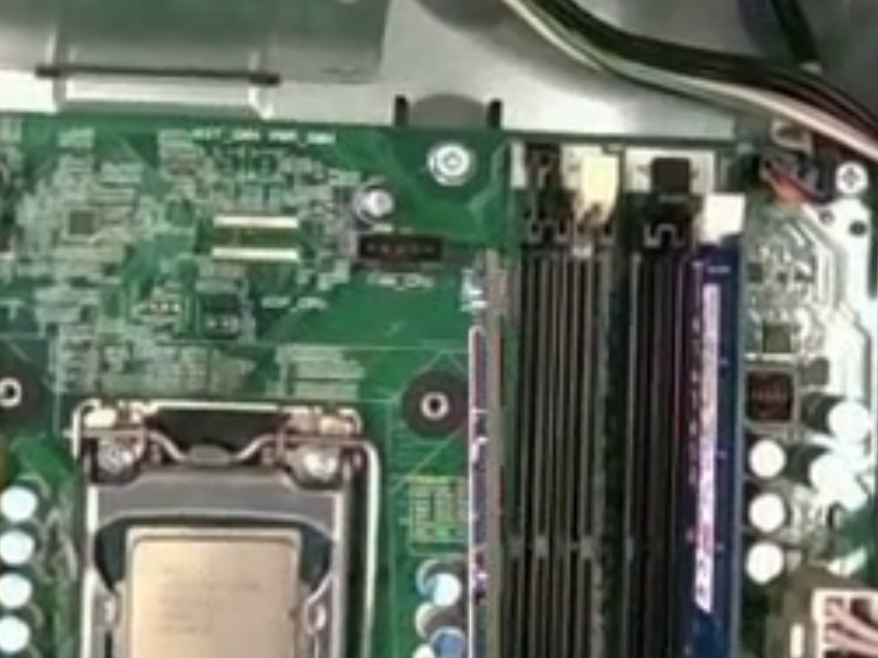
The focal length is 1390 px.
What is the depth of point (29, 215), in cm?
24.6
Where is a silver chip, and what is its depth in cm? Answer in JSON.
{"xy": [211, 596], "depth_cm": 23.9}
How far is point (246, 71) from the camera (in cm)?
25.2
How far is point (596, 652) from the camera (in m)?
0.245
